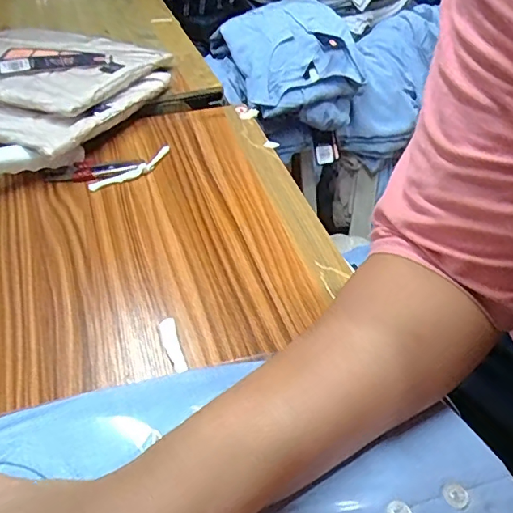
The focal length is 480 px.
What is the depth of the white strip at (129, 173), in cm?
50.4
